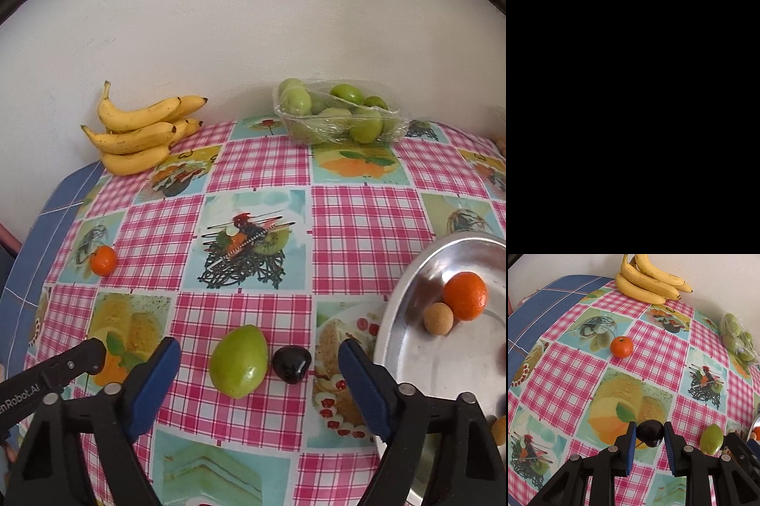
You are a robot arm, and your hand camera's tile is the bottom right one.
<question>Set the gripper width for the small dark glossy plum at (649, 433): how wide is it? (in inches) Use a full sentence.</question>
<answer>The real width of the small dark glossy plum at (649, 433) is roughly 1.1 in.</answer>
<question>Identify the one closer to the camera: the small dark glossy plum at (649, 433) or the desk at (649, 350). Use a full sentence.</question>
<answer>The small dark glossy plum at (649, 433) and the desk at (649, 350) differ in depth, and the closer of them is the small dark glossy plum.</answer>
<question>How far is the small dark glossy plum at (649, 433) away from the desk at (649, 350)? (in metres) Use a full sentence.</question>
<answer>The actual distance between the small dark glossy plum at (649, 433) and the desk at (649, 350) is close to 0.156 m.</answer>
